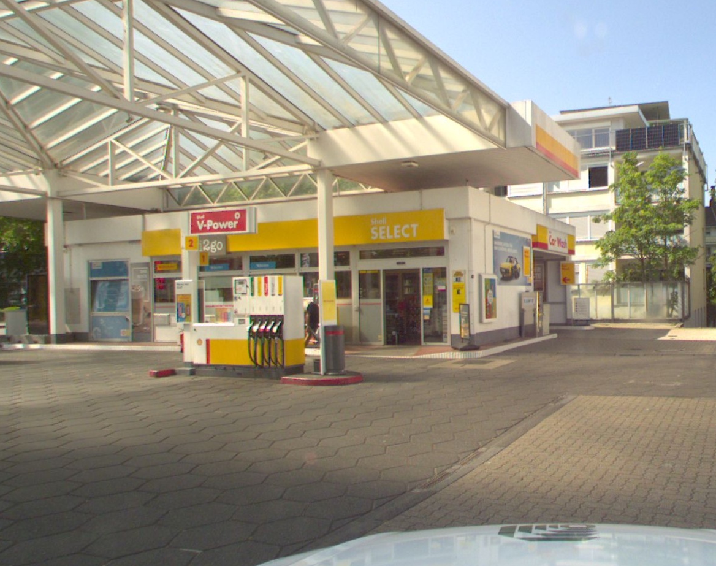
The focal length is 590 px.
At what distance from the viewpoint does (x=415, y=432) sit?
720 cm

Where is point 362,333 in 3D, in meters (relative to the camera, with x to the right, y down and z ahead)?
(0.30, 1.44, 17.66)

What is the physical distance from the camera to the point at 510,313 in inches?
713

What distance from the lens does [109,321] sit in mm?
23667

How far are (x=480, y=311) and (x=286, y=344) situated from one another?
6.15m

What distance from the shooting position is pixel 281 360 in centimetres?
1211

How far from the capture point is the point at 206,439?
286 inches

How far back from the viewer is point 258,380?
460 inches

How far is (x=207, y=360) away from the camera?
43.3 ft

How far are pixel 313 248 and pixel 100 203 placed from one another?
990cm

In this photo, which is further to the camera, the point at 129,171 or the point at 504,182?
the point at 129,171

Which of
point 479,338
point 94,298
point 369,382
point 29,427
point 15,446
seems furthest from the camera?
point 94,298

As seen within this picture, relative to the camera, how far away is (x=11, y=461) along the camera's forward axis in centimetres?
691

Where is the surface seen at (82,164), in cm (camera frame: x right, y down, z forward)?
(-875, -397, 2415)

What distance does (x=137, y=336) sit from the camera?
22.9 meters

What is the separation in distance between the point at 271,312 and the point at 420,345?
17.8ft

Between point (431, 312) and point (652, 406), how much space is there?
12139 mm

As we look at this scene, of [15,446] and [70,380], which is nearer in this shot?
[15,446]

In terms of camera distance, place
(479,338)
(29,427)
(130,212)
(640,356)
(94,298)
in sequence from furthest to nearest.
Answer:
1. (130,212)
2. (94,298)
3. (479,338)
4. (640,356)
5. (29,427)

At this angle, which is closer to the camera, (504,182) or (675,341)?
(675,341)

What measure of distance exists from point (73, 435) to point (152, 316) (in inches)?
586

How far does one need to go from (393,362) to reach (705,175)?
3237 centimetres

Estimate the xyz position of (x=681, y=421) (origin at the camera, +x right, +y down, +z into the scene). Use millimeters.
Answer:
(3706, 1603, 6148)
